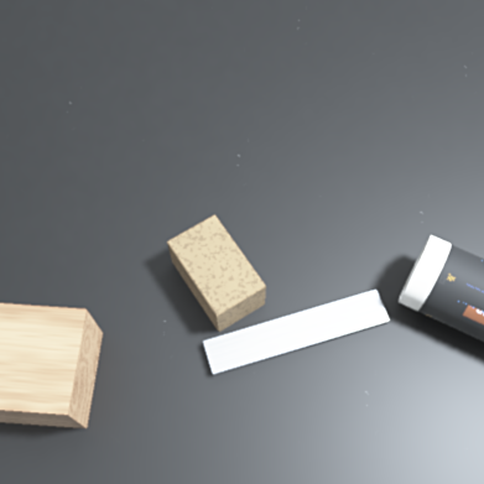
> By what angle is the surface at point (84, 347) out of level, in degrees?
88 deg
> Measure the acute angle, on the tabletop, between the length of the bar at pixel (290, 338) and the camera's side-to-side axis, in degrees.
17 deg
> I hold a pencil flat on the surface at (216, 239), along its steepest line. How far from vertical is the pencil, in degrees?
90 deg
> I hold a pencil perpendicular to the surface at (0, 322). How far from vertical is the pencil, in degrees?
0 deg
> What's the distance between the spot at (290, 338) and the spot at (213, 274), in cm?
7 cm
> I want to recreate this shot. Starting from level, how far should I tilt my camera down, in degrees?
63 deg
